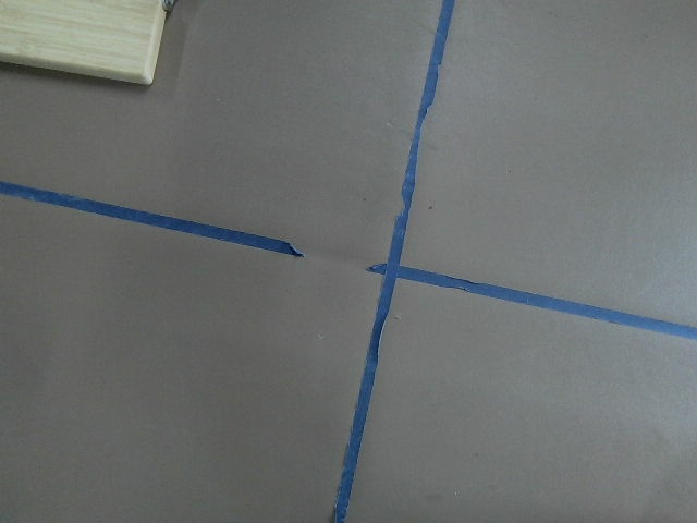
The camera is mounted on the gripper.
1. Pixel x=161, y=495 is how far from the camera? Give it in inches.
15.5 in
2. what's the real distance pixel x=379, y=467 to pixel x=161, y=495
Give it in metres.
0.172 m
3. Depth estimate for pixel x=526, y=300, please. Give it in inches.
16.4 in
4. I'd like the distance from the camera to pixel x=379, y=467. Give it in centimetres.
40.2 cm
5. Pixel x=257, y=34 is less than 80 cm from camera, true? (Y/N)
Y
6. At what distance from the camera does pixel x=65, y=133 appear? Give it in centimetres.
40.6 cm
